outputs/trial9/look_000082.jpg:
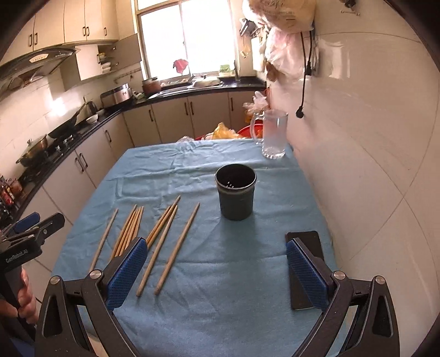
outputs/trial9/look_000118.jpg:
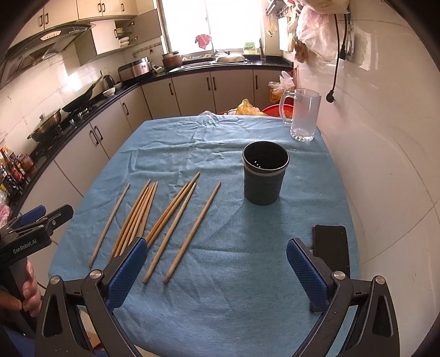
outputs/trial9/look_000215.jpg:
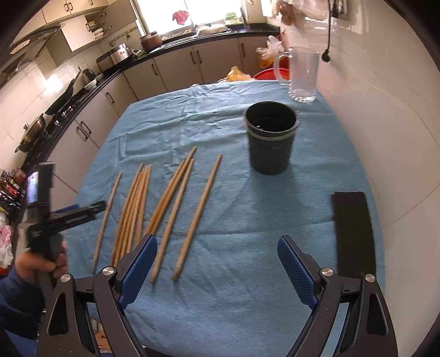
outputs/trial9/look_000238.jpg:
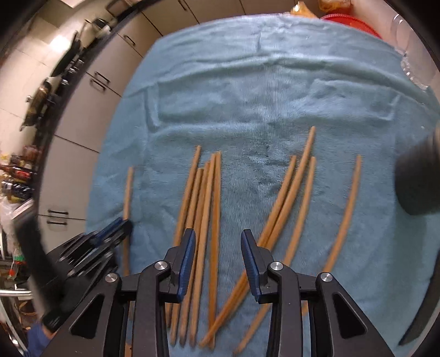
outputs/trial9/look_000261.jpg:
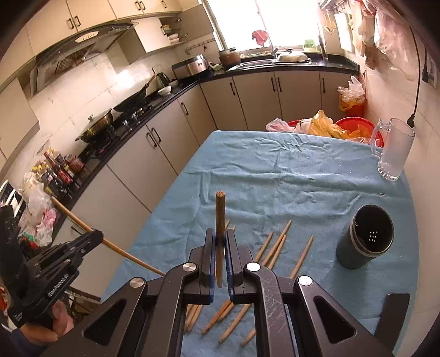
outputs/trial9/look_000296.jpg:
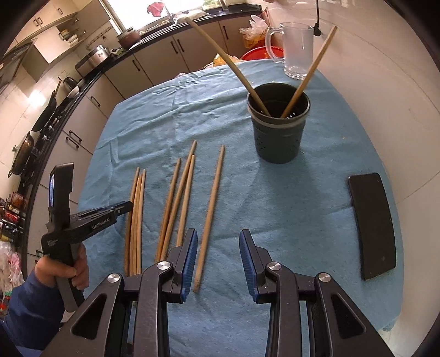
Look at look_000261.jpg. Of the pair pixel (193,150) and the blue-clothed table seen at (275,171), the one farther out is pixel (193,150).
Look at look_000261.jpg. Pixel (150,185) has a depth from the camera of 113cm.
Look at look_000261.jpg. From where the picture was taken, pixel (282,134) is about 50cm away.
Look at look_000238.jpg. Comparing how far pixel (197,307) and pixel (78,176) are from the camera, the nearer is pixel (197,307).
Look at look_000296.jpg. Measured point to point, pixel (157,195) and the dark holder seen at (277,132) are 22cm apart.
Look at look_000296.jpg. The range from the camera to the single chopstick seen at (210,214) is 24cm.
